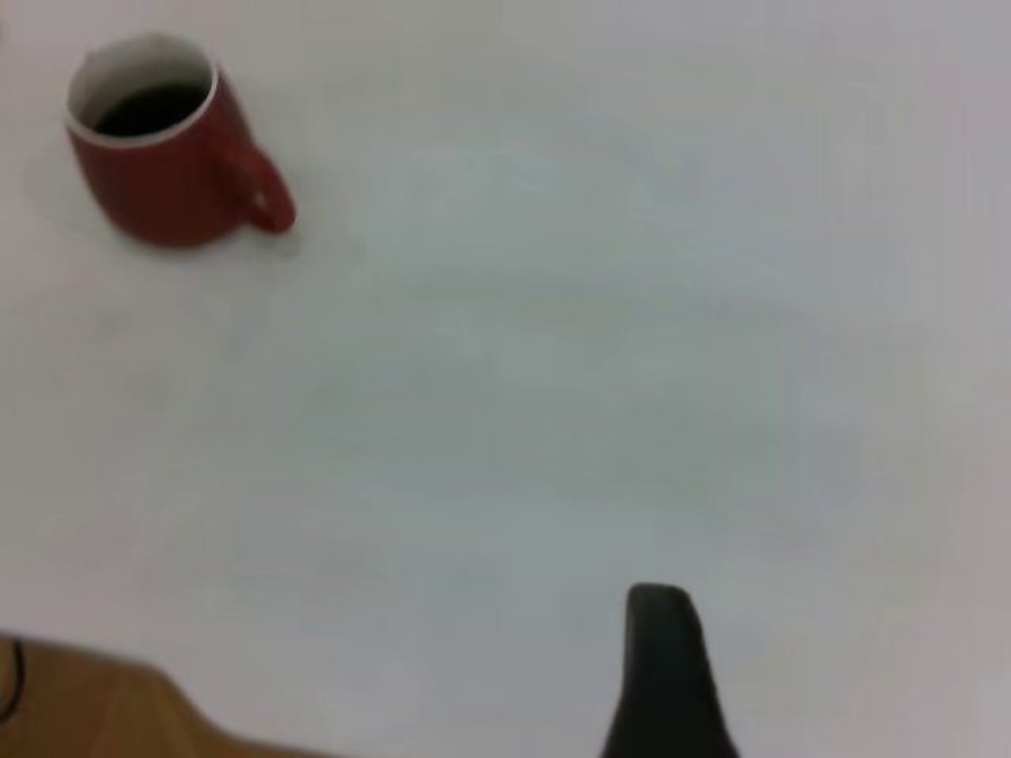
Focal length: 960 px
1. Which way should the camera turn, left or right, for the red cup at <177, 185> to leave the frame before whatever is at the centre of the current view does?
right
2. If this photo were rotated a quarter turn anticlockwise, which part would the red cup at <177, 185> end up in, top or bottom?
bottom
3. Would shoving the pink handle at <269, 206> leftward bring it closer to the middle of the picture?
no
